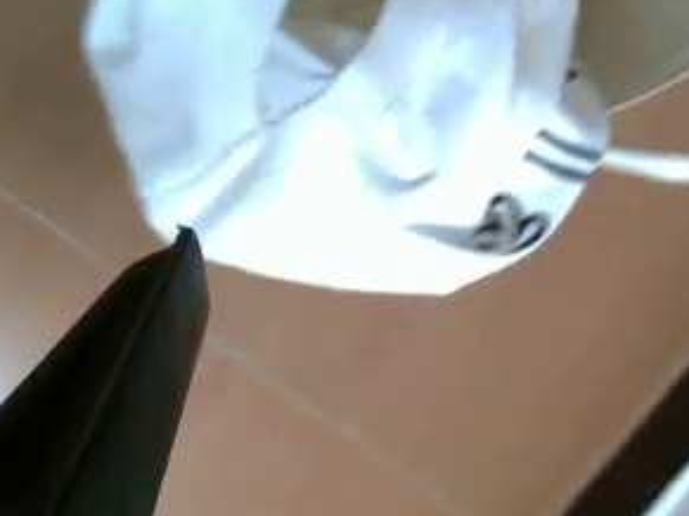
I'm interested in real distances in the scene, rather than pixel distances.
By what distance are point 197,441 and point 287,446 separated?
0.08 m

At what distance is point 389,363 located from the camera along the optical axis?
708 millimetres

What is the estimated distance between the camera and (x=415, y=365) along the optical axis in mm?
713

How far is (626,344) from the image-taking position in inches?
29.80

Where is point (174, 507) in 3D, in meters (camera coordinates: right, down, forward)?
(-0.150, 0.222, 0.692)

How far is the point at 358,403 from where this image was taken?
711 mm

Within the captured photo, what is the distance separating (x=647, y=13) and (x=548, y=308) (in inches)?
14.12

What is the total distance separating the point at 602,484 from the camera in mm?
784

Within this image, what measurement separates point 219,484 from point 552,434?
33.3cm

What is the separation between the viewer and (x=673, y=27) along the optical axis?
15.86 inches

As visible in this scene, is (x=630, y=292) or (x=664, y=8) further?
(x=630, y=292)

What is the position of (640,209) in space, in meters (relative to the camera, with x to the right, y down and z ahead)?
(0.281, -0.046, 0.714)

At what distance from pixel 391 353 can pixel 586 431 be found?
23.8cm

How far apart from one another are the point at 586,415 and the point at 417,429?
18.3cm

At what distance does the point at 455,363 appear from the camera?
72.1cm

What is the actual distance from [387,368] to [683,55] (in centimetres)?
40.6

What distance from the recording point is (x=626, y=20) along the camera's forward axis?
1.399ft

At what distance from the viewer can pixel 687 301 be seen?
75.6 centimetres

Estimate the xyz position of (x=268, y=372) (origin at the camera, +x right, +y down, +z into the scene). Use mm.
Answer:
(-66, 102, 687)
